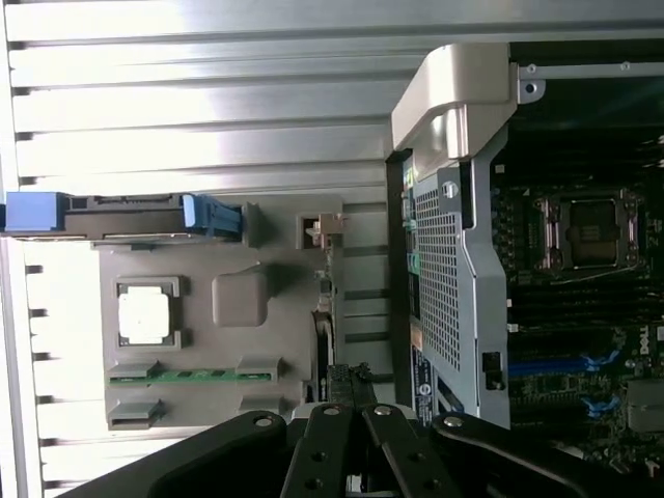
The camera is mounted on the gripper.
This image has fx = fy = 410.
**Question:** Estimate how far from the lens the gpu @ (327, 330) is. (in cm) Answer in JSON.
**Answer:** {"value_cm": 29.5}

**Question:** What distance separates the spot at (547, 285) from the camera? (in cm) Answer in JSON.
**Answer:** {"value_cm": 35.7}

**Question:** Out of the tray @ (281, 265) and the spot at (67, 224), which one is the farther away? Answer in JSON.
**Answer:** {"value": "tray @ (281, 265)"}

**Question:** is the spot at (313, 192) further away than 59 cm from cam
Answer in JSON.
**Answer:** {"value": false}

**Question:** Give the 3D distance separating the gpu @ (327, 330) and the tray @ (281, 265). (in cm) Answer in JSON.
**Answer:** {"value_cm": 9.5}

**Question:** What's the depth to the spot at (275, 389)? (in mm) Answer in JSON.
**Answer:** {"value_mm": 370}

